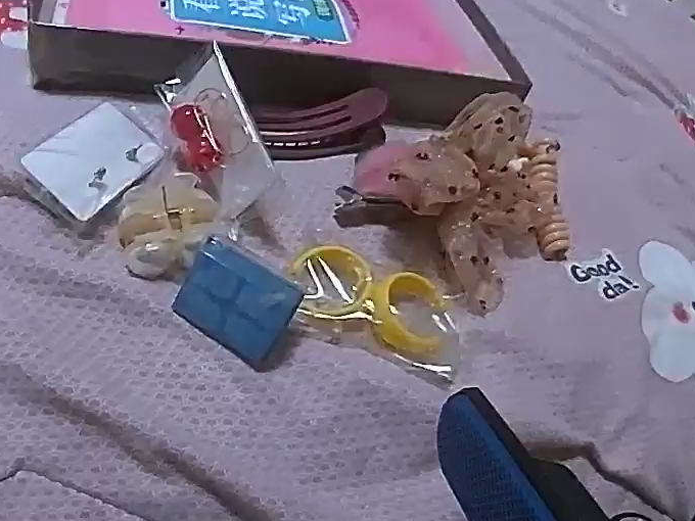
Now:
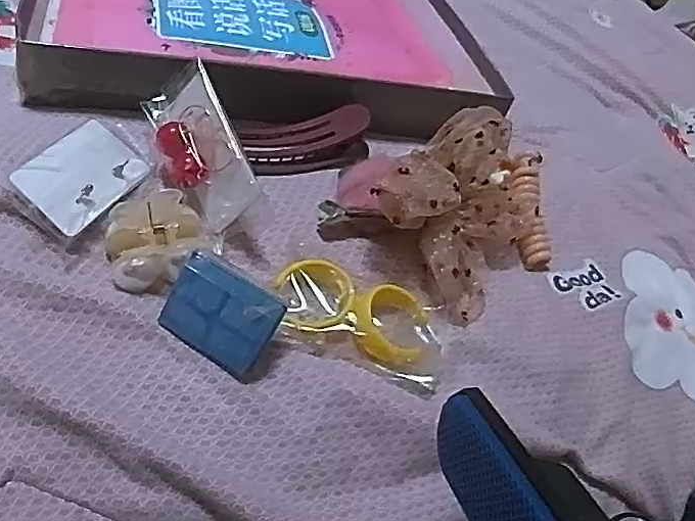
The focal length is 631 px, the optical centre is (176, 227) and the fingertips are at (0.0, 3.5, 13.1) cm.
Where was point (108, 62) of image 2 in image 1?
[122, 44]
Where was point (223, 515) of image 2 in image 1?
[238, 507]
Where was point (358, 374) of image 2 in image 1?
[375, 363]
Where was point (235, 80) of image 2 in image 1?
[251, 63]
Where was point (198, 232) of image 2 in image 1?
[214, 217]
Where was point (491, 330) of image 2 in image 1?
[509, 320]
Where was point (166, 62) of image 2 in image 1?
[180, 45]
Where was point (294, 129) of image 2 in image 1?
[311, 113]
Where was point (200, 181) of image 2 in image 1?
[215, 165]
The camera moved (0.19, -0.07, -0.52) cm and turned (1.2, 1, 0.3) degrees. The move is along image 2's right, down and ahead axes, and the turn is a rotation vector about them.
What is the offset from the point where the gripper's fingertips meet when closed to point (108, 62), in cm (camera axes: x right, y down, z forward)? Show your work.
In image 1: (122, 44)
Lens distortion: small
Corrected for the turn = (122, 44) rotated by (-1.2, -1, -0.3) degrees = (110, 58)
Disparity in y = 58 - 62 = -4 px, too small to triangulate
Estimated depth ≈ 32.4 cm
Right of the camera ≈ -3.6 cm
Down from the camera ≈ -8.7 cm
From the fingertips = (right, down, depth) - fingertips = (-3.6, -8.7, 32.4) - (0.0, 3.5, 13.1) = (-3.6, -12.2, 19.3) cm
Is that point where the fingertips would close? no
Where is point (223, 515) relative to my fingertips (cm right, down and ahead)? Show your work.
In image 1: (238, 507)
Lens distortion: too large to triangulate
Estimated depth ≈ 21.2 cm
Right of the camera ≈ 1.7 cm
Down from the camera ≈ 10.5 cm
From the fingertips = (right, down, depth) - fingertips = (1.7, 10.5, 21.2) - (0.0, 3.5, 13.1) = (1.7, 7.0, 8.1) cm
Is that point where the fingertips would close? no
